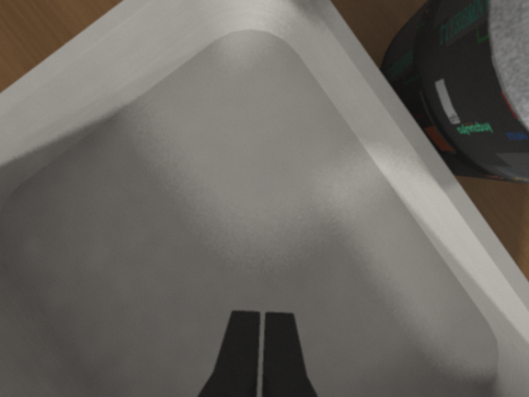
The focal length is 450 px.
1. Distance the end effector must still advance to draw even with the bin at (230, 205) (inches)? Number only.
3.7
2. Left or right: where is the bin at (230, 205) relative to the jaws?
left
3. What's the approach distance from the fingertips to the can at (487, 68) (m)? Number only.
0.021
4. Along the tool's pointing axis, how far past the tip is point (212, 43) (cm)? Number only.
12.4
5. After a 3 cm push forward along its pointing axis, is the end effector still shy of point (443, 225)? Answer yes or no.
Yes
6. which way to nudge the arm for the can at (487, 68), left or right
right
